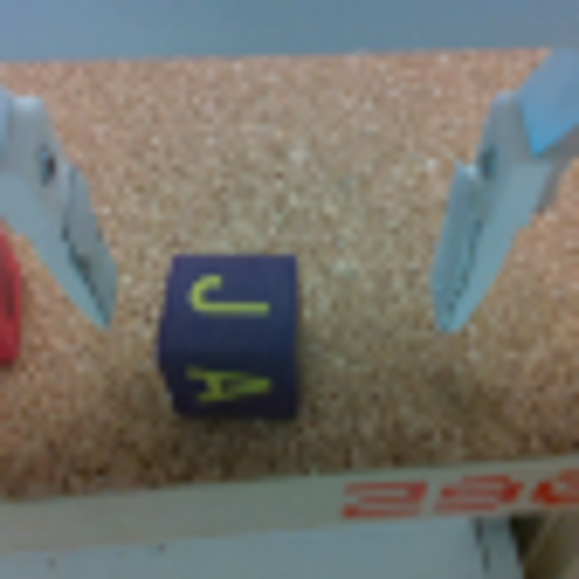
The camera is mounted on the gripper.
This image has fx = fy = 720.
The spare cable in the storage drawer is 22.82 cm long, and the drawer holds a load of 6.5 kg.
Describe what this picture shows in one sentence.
A dark purple block with yellow letters sits on a speckled brown surface between the grey jaws of a gripper, with part of a red object at the left edge.
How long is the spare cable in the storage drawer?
The spare cable is 22.82 cm long.
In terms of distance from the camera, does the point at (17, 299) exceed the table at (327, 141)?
no
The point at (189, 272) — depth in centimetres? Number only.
18.5
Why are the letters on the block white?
The letters on the block are yellow, not white.
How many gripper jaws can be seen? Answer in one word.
Two
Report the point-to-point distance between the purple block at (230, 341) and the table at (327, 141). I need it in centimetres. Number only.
12.6
